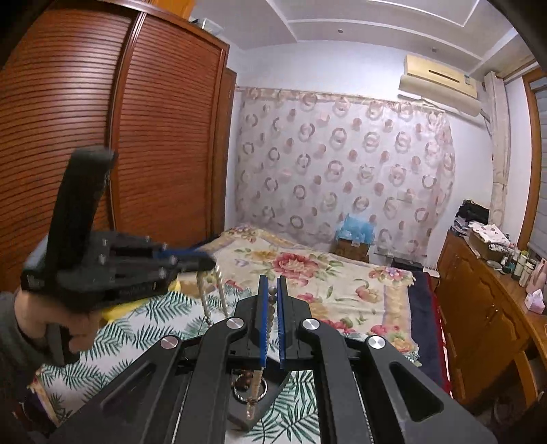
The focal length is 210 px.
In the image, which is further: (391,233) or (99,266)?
(391,233)

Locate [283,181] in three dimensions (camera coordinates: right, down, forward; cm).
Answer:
(11.1, -51.2, 215.3)

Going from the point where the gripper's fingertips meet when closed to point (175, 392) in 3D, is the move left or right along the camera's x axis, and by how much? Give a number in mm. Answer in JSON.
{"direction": "left", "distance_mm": 32}

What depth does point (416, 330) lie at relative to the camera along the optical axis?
0.736m

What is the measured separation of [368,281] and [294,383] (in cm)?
98.3

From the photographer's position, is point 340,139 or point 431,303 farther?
point 340,139

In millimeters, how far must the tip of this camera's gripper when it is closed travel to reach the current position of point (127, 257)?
146

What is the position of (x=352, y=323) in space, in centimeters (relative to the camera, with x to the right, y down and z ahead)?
(35.2, 40.9, 81.7)

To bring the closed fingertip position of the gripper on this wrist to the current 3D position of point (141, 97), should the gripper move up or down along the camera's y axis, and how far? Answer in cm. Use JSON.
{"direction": "up", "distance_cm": 65.0}

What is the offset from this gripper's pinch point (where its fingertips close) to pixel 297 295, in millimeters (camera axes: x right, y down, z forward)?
(121, 281, 860)

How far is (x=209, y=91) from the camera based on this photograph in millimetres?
1080

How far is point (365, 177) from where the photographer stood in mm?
1831

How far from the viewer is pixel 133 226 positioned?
87.4cm

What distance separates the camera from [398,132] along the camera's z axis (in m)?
1.552

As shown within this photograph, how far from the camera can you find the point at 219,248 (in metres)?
1.262

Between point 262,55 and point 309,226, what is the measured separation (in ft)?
6.783

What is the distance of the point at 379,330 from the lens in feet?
2.515

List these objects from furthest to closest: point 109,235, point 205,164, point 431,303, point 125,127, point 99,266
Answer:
point 205,164 > point 431,303 > point 125,127 > point 109,235 > point 99,266

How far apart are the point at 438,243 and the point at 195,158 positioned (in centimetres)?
228.0

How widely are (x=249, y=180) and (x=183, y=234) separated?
48.90 inches

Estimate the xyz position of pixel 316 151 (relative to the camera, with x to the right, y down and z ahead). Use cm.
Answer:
(42.8, -77.2, 193.3)

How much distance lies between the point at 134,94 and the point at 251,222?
1920mm

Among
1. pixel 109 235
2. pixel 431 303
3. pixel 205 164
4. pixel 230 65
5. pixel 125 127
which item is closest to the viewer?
pixel 109 235

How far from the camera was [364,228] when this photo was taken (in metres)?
1.906

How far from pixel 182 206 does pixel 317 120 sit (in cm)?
149.7

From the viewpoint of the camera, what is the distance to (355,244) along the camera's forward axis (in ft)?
5.941
